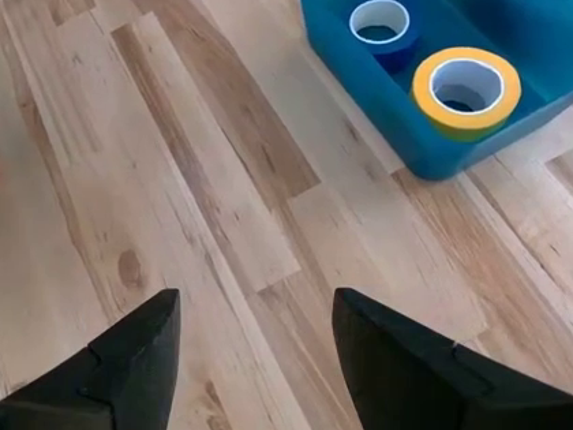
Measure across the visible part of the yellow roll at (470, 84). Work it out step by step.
Actual size ~ 5.9 cm
Endpoints: (433, 122), (498, 57)
Size in the image = sqrt((498 - 433)**2 + (122 - 57)**2) = 92 px
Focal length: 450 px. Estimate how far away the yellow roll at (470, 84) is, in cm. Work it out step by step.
Distance = focal length * actual size / size in the image = 450 * 5.9 / 92 = 28.9 cm
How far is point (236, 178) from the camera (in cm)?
33.7
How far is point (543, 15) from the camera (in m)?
0.292
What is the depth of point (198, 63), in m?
0.380
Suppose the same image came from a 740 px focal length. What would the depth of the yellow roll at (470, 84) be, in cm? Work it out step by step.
Distance = focal length * actual size / size in the image = 740 * 5.9 / 92 = 47.5 cm
